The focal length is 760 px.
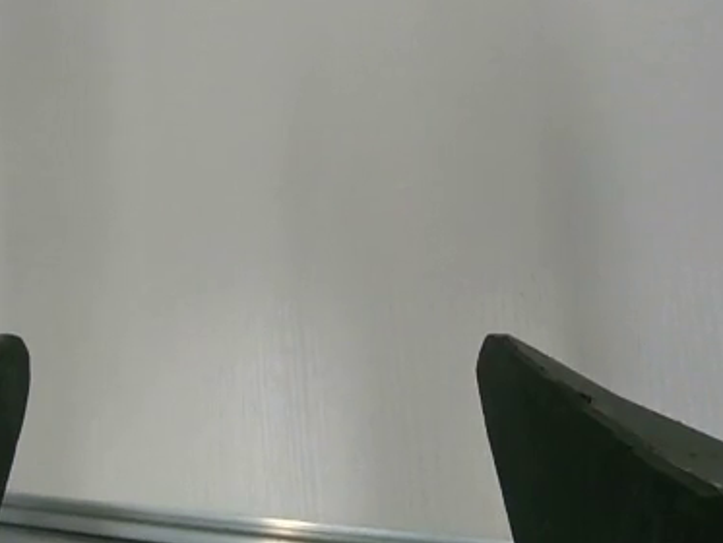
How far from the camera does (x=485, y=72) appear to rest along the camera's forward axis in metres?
0.383

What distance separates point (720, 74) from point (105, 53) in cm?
36.1

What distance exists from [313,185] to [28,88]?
0.248m

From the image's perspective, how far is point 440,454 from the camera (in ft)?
1.253

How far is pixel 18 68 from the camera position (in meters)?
0.522

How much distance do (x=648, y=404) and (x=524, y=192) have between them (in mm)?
108

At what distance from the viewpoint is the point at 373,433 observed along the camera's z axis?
0.396 meters

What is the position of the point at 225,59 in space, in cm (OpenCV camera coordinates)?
(-8.2, -12.8, 44.6)

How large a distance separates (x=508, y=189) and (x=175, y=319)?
0.208 meters

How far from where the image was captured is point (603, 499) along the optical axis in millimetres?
101

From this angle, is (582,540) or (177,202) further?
(177,202)

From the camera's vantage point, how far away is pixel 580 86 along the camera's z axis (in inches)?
14.34

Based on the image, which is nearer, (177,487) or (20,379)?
(20,379)

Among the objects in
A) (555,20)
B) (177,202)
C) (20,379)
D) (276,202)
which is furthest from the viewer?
(177,202)

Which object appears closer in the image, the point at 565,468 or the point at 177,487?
the point at 565,468

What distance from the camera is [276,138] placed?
42.8 cm

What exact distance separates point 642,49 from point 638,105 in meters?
0.026

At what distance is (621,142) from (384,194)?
0.115 meters

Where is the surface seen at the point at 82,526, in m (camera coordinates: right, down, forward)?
(-0.177, 0.162, 0.470)

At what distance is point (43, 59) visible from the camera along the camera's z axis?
512 mm

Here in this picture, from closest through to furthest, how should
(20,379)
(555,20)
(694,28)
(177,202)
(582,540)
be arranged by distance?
(582,540) → (20,379) → (694,28) → (555,20) → (177,202)

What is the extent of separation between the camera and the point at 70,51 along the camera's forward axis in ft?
1.641

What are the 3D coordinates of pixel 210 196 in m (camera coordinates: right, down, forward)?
(-0.090, -0.044, 0.445)
